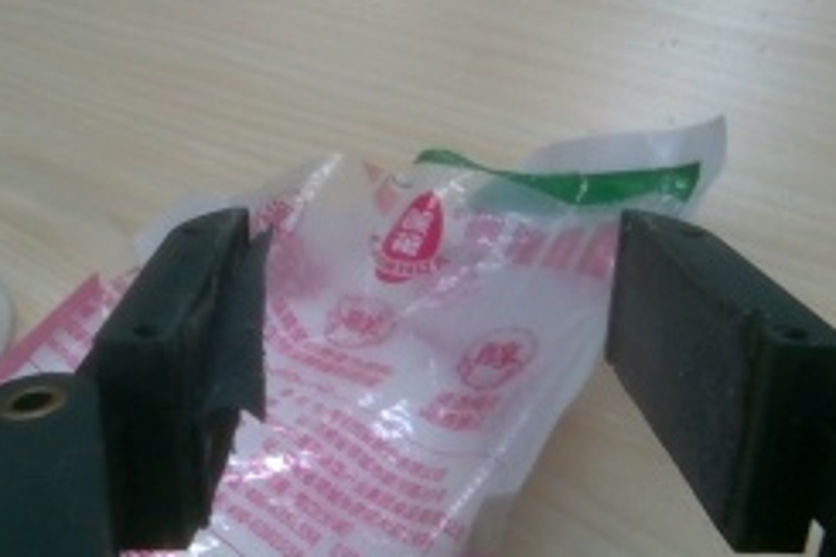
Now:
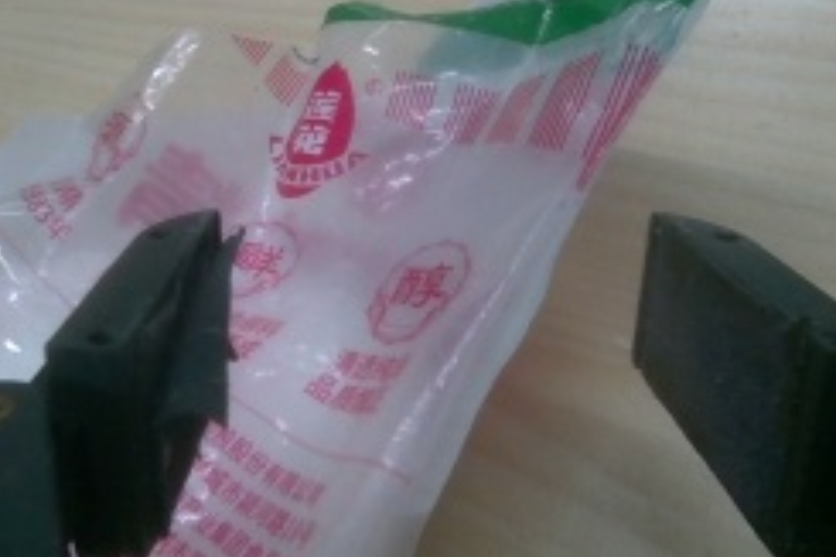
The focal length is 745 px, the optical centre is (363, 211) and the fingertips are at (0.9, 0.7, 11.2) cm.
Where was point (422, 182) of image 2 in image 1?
[492, 285]
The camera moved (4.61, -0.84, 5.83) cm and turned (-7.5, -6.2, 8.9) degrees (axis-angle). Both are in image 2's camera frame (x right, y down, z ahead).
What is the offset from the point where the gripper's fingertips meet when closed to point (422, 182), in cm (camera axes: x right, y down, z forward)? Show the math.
Same point in image 1: (492, 285)
Lens distortion: small
Without the rotation = (492, 285) rotated by (7.5, 6.2, -8.9) degrees = (579, 160)
Disparity in x = 579 - 422 = 157 px
Pixels from centre = 579 - 363 = 216 px
Depth = (focal length * move right - pixels from centre * move ahead) / disparity = (745 * 4.61 - 216 * 5.83) / 157 = (3434.45 - 1259.28) / 157 = 2175.17 / 157 = 13.9 cm
Right of the camera = (x - centre x) * depth / focal length = (422 - 363) * 13.9 / 745 = 1.1 cm
Down from the camera = (y - centre y) * depth / focal length = (182 - 211) * 13.9 / 745 = -0.5 cm
From the fingertips = (right, down, depth) - fingertips = (1.1, -0.5, 13.9) - (0.9, 0.7, 11.2) = (0.2, -1.2, 2.7) cm
Is that point where the fingertips would close? no
